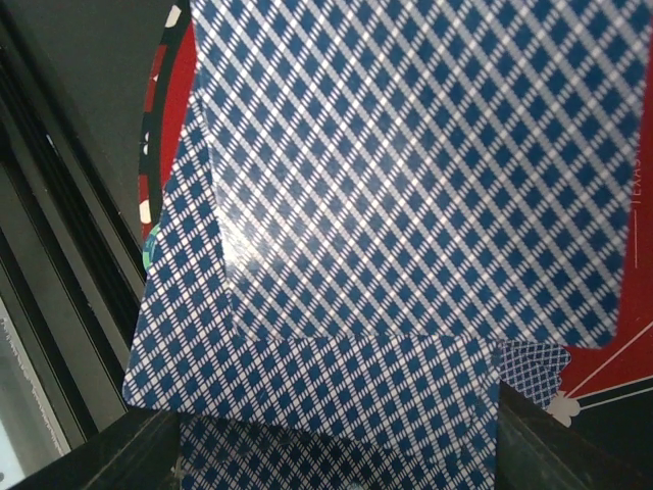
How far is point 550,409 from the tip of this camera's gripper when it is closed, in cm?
15.0

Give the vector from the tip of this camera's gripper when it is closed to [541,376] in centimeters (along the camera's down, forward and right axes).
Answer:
(2.9, 9.5, 10.2)

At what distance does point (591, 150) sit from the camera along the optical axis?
0.057 meters

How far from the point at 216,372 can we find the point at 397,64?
0.059 metres

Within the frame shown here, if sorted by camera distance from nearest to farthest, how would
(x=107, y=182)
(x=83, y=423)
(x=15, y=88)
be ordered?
(x=83, y=423) < (x=107, y=182) < (x=15, y=88)

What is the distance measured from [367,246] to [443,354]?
0.076 feet

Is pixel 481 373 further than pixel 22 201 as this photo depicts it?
No

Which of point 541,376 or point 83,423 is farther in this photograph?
point 83,423

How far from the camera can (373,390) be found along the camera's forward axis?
0.070 meters

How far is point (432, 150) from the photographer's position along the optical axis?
0.201ft

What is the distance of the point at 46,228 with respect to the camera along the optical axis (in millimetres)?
248

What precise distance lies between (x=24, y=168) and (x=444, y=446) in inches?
11.71

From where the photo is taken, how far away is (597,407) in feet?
0.615

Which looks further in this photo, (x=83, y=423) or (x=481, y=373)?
(x=83, y=423)

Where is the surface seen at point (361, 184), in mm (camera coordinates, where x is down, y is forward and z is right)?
(-10, 65, 6)

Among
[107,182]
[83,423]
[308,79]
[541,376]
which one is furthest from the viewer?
[107,182]

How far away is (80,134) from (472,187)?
27.3 cm

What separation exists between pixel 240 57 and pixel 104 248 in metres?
0.221

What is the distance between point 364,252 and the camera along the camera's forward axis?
6.6 cm

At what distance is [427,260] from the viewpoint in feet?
0.213

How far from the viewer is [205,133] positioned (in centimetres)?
7.1

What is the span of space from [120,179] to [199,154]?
0.202 m

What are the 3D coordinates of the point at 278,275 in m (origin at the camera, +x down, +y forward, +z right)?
(0.005, 0.068, -0.008)

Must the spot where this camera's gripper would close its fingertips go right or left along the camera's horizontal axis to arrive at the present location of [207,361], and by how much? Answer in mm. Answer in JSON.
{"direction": "left", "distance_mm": 23}

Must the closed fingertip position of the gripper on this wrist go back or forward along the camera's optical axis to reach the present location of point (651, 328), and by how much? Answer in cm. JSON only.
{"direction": "forward", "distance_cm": 9.3}

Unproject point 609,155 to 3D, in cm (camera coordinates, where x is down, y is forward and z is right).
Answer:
(-1.3, 5.7, 4.1)

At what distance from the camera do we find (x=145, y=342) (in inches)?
2.80
